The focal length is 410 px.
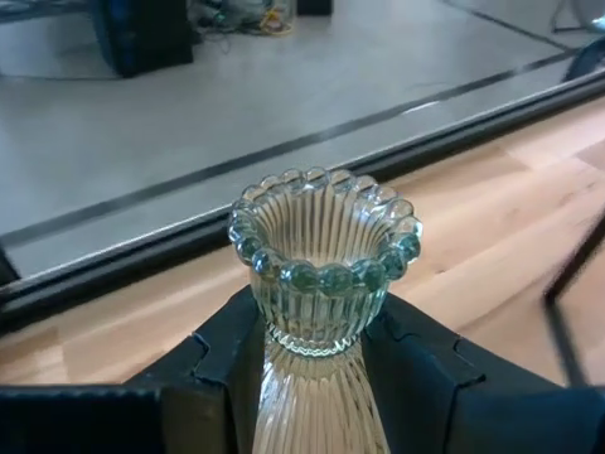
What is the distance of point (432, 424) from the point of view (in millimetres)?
67

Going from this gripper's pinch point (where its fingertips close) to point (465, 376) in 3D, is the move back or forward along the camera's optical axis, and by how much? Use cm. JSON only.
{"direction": "back", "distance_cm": 4.8}

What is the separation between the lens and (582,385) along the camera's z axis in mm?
237

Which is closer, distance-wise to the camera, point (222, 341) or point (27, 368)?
point (222, 341)

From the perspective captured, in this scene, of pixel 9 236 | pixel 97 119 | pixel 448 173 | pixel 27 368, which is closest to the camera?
pixel 27 368

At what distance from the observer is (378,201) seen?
9.8 cm

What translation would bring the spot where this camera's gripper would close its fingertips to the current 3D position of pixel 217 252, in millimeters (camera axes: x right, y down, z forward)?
(-64, -1, 182)

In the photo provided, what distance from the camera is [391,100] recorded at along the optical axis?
7.275 feet

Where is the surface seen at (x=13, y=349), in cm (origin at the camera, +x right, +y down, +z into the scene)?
(-17.3, 7.4, 23.1)

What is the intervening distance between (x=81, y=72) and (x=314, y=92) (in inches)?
54.09

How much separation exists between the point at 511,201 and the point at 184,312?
27.4cm

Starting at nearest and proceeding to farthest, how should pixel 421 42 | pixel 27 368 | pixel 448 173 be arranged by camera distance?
1. pixel 27 368
2. pixel 448 173
3. pixel 421 42

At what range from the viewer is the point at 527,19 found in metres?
2.999

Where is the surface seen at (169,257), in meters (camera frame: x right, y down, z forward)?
(-0.094, 0.022, 0.282)

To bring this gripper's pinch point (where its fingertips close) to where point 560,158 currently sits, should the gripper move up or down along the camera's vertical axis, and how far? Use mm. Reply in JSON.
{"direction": "up", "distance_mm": 84}

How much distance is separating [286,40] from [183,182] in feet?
5.011

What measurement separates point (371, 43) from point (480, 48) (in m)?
0.701

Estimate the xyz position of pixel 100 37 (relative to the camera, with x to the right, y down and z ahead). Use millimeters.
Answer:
(-1150, -1079, 2238)

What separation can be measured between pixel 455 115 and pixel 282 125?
88.1 centimetres

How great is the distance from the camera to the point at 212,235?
0.291 meters

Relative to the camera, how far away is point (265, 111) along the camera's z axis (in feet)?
6.890

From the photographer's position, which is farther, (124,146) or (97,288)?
(124,146)

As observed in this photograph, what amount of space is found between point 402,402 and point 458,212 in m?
0.280

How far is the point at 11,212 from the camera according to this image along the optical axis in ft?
4.902

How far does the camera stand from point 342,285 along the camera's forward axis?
7.6 cm

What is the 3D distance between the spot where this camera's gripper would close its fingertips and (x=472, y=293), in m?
0.202

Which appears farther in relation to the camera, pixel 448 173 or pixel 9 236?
pixel 9 236
